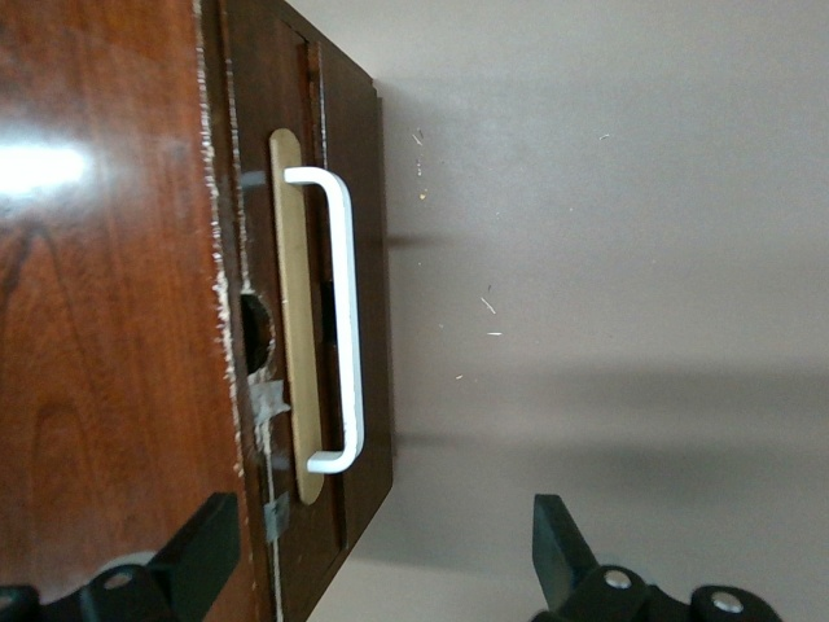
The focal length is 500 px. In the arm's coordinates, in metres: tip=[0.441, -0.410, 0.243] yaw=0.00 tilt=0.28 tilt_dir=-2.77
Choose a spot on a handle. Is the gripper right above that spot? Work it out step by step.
Handle: at (301, 175)
Where the gripper would land: (486, 335)
Gap right in the image ≈ -0.075 m
Gap up in the image ≈ 0.116 m
Image right, in the arm's axes = (cos(yaw), sin(yaw)) = (cos(0.00), sin(0.00)) = (1.000, 0.000)
Image up, in the arm's axes = (-sin(yaw), cos(yaw)) = (0.000, 1.000)
Move = gap right × image right + gap up × image up = -0.075 × (1.000, 0.000) + 0.116 × (0.000, 1.000) = (-0.075, 0.116) m
Goal = tip + move = (0.441, -0.410) + (-0.075, 0.116) = (0.366, -0.294) m
Length of the move = √((-0.075)² + 0.116²) = 0.138 m
Lined up (within 0.02 m)? 0.138 ≥ 0.02, so no
